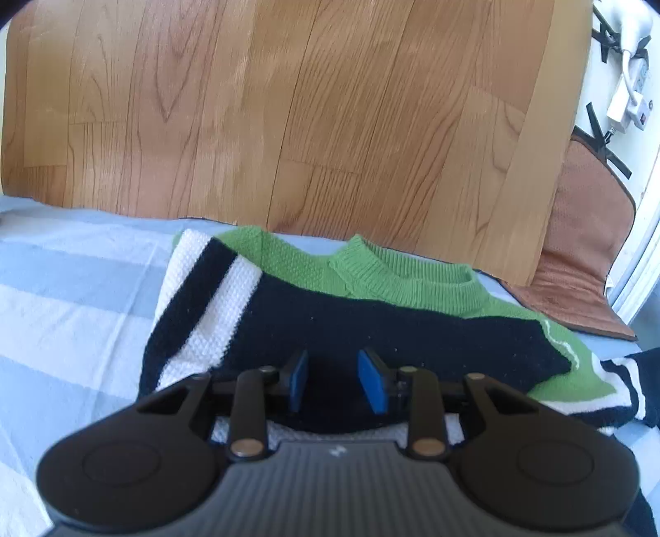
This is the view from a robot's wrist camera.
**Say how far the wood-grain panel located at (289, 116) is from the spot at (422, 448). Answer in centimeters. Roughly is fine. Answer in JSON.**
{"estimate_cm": 31}

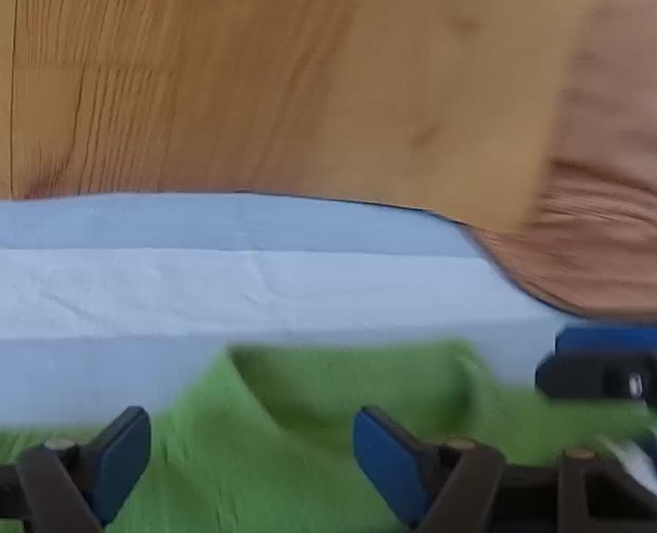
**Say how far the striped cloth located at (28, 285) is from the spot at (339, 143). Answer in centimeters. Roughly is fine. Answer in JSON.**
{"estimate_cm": 21}

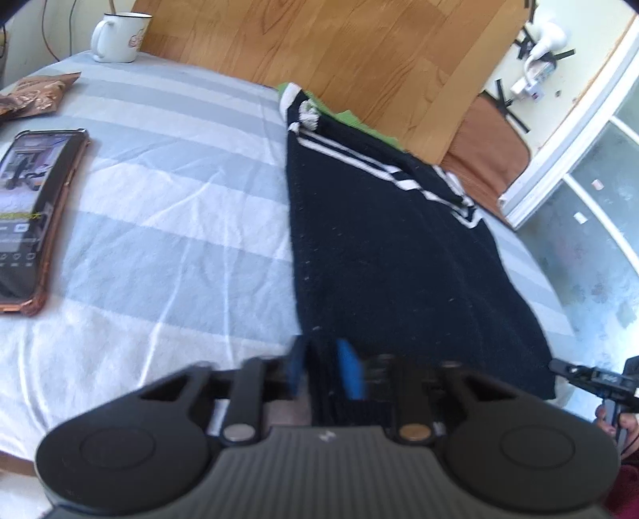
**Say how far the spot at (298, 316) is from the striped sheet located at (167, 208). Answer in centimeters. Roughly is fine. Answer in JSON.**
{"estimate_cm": 12}

